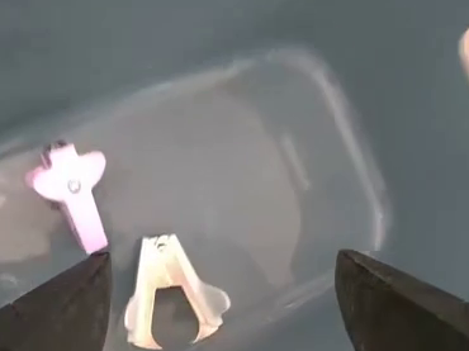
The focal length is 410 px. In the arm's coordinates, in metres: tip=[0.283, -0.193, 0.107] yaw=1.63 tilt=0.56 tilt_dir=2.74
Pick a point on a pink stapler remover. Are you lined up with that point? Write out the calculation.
Pink stapler remover: pixel (72, 195)
Spot straight below the gripper: (153, 261)
Offset right in the picture ≈ -0.041 m
Offset up in the picture ≈ 0.029 m
Picture right, in the arm's axes = (cos(yaw), sin(yaw)) = (cos(1.63), sin(1.63)) = (-0.059, 0.998)
Picture up, in the arm's axes = (-sin(yaw), cos(yaw)) = (-0.998, -0.059)
Move = offset right × picture right + offset up × picture up = -0.041 × (-0.059, 0.998) + 0.029 × (-0.998, -0.059) = (-0.027, -0.043) m
New position = tip + move = (0.283, -0.193) + (-0.027, -0.043) = (0.256, -0.236) m
Distance to move = √((-0.027)² + (-0.043)²) = 0.051 m
Lined up (within 0.02 m)? 0.051 ≥ 0.02, so no
